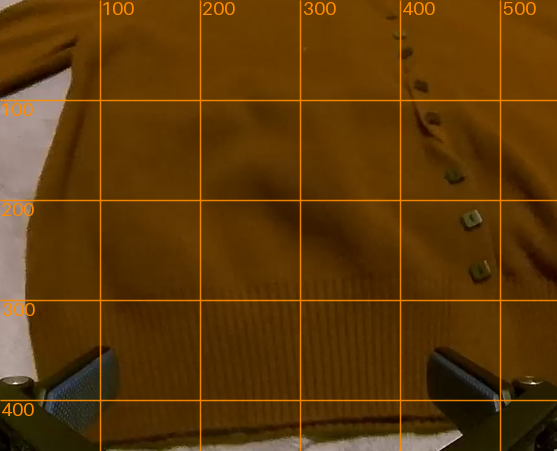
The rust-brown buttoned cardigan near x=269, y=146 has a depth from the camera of 262 millimeters.
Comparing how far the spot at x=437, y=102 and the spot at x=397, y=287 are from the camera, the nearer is the spot at x=397, y=287.
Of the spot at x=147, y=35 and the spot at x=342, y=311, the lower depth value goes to the spot at x=342, y=311.
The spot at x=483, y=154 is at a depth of 255 millimeters.
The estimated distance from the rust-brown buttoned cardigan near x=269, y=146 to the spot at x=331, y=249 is 70 millimeters.
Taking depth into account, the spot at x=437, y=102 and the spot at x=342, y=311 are 149 millimeters apart.
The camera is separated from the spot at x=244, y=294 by 220 millimeters.
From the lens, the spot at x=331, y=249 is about 230 millimeters away.
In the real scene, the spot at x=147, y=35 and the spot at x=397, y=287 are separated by 248 millimeters, point to point.
